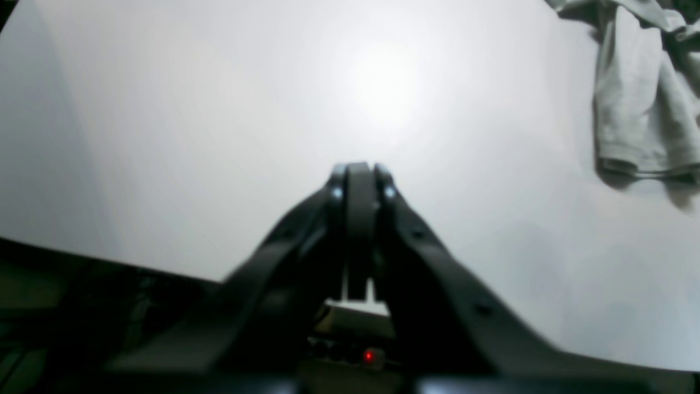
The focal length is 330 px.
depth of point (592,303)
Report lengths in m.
approximately 0.180m

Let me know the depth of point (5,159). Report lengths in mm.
approximately 226mm

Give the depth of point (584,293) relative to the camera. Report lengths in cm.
approximately 18.2cm

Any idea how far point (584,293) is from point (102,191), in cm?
approximately 30.4cm

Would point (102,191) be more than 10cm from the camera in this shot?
yes

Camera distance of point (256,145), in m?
approximately 0.221m

